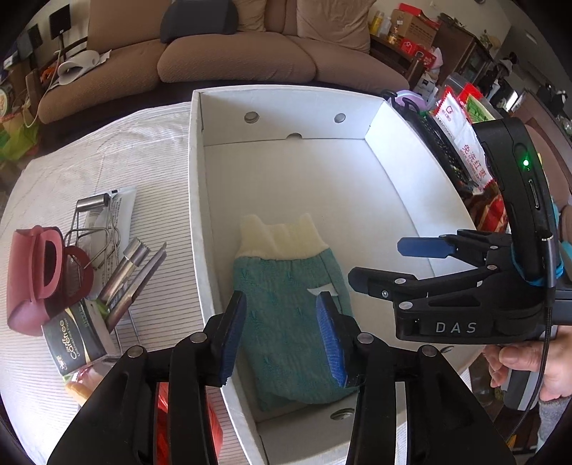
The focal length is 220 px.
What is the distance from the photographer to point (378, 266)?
10.70 inches

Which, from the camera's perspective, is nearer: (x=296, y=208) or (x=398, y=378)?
(x=398, y=378)

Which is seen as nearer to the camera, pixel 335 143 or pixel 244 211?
pixel 244 211

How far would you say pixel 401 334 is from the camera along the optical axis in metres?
0.090

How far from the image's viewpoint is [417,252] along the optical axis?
0.605ft

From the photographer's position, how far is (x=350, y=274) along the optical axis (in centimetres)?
15.6

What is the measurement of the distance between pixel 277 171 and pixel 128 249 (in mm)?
227

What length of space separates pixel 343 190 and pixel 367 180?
0.188ft

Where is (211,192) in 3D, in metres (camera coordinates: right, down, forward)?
(-0.092, -0.060, 0.278)

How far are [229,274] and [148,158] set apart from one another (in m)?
0.233

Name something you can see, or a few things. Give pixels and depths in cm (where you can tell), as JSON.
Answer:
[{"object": "teal bath mitt", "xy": [286, 322], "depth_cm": 20.3}, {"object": "white cardboard box", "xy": [195, 215], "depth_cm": 15.0}, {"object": "striped worktop", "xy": [154, 150], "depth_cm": 29.6}, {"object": "dark Carefree packet", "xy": [75, 343]}]

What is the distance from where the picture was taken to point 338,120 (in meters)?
0.330

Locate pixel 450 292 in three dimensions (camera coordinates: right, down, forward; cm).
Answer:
(9.0, 2.9, 8.9)

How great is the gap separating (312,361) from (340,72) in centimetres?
105.8

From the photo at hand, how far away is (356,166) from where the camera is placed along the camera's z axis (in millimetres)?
348

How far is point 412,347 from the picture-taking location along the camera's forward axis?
0.747 feet

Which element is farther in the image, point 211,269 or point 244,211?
point 244,211

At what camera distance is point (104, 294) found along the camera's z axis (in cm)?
15.6
